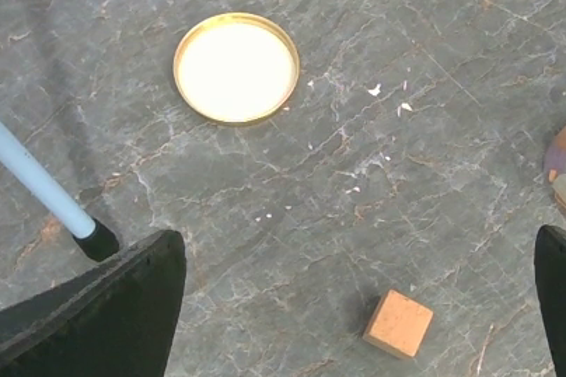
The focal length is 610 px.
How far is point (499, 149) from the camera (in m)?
0.43
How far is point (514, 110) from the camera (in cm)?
44.6
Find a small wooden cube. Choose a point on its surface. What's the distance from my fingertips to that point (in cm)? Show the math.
Where the fingertips would meet: at (357, 243), depth: about 14.9 cm
Small wooden cube: at (398, 325), depth: about 35.3 cm
Ahead = object depth - fingertip depth = 35.3 - 14.9 = 20.4 cm
Right of the fingertips: about 2.1 cm
Down from the fingertips: about 7.4 cm
Distance = sqrt(ahead^2 + right^2 + down^2) = sqrt(20.4^2 + 2.1^2 + 7.4^2) = 21.8 cm
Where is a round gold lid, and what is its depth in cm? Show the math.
Pixel: (234, 53)
Edge pixels: (195, 26), (277, 108)
Apparent size = sqrt((277 - 195)^2 + (108 - 26)^2) = 116 px
Physical size: about 8.5 cm
Depth = focal length * physical size / apparent size = 610 * 8.5 / 116 = 44.7 cm
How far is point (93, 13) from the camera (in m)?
0.43
